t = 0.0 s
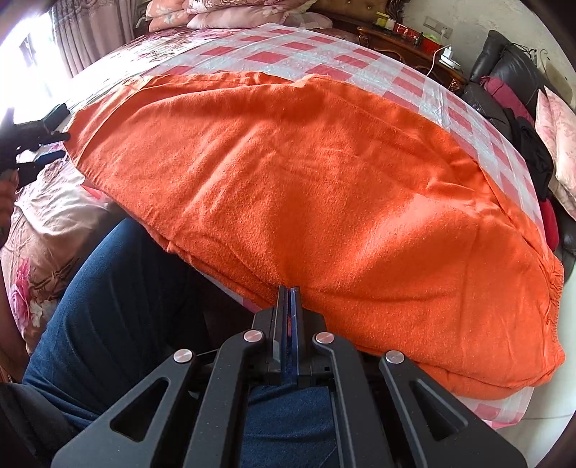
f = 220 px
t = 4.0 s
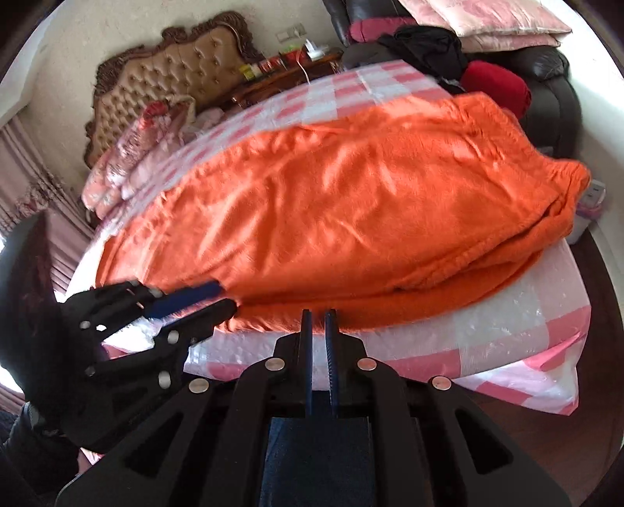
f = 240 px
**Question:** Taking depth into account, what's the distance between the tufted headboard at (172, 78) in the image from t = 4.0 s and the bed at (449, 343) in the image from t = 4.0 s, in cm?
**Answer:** 188.1

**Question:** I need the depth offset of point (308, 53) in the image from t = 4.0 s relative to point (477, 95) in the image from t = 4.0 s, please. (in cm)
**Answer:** 74.2

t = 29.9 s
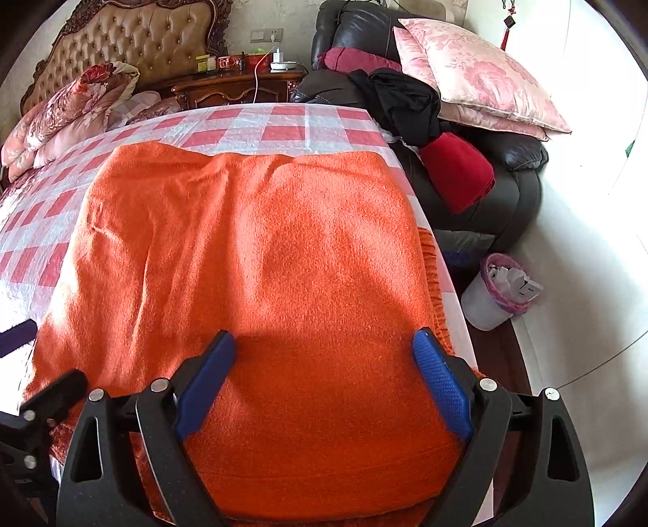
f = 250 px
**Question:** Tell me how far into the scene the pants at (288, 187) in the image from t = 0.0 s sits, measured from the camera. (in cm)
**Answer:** 14.5

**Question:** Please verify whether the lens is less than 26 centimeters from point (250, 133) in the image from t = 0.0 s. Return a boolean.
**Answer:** True

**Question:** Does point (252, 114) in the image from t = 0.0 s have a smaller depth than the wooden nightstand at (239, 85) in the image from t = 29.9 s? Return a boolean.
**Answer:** True

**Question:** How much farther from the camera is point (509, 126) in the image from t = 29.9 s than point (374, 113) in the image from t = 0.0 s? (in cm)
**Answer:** 35.0

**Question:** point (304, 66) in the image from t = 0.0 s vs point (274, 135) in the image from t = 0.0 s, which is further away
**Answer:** point (304, 66) in the image from t = 0.0 s

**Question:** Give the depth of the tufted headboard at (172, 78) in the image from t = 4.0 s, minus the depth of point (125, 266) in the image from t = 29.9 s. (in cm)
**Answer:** 93.8

